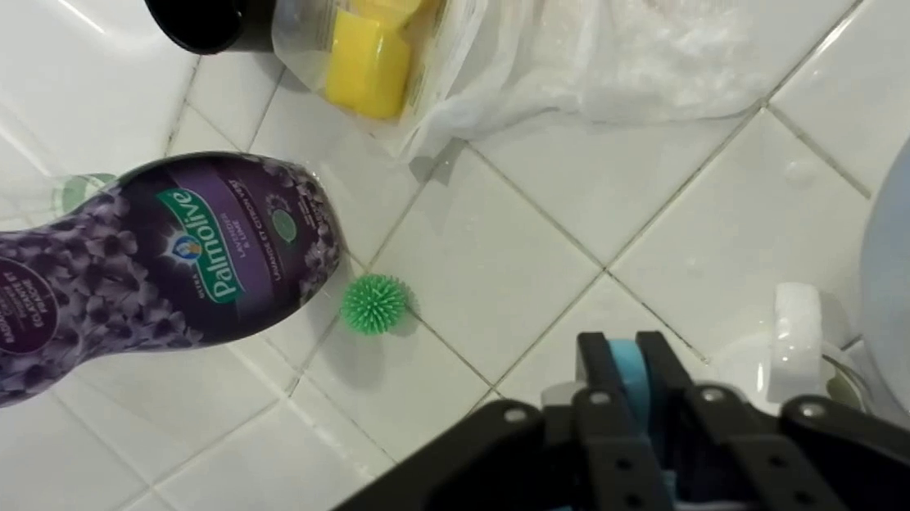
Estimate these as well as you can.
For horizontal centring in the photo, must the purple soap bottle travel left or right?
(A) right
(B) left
A
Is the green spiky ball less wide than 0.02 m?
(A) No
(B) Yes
A
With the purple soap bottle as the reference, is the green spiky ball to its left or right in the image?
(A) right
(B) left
A
